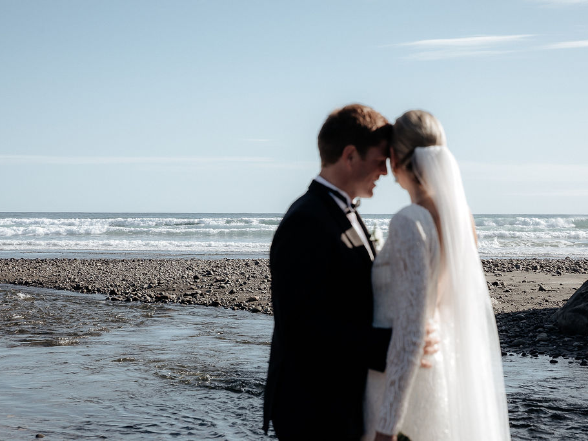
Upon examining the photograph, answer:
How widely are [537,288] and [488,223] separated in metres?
37.8

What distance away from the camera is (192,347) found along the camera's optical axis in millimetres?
9081

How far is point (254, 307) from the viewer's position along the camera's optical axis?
41.0 feet

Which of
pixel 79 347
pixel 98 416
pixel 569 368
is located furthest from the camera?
pixel 79 347

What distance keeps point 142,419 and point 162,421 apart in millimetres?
193

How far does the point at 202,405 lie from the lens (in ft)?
21.1

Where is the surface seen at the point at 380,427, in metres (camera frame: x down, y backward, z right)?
(0.80, -2.39, 0.33)

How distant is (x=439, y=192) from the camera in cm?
251

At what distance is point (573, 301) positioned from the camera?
30.8 feet

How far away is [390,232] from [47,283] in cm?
1558

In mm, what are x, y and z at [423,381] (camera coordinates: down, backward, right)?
(663, -2560, 530)

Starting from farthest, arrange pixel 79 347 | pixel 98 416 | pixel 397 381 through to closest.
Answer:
pixel 79 347 → pixel 98 416 → pixel 397 381

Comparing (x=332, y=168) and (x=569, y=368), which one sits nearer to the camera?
(x=332, y=168)

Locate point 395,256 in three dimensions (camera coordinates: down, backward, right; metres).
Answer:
(0.14, -2.41, 0.39)

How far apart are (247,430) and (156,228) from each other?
4040 cm

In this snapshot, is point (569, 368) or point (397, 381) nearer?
point (397, 381)

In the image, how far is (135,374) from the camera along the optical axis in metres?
7.55

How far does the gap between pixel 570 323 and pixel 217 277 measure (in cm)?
1013

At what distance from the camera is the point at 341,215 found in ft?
8.82

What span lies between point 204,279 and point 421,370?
47.5ft

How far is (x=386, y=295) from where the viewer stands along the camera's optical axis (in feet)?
8.22

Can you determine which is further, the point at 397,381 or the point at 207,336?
the point at 207,336

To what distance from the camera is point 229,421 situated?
592 cm
